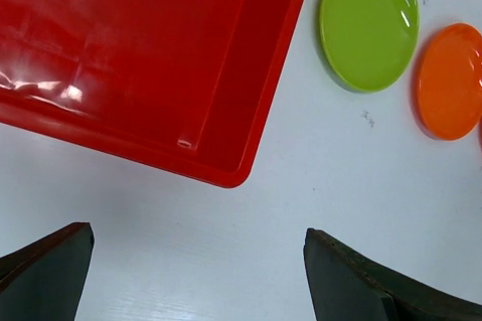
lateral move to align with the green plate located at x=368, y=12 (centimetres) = 18.2 right
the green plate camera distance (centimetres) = 44.7
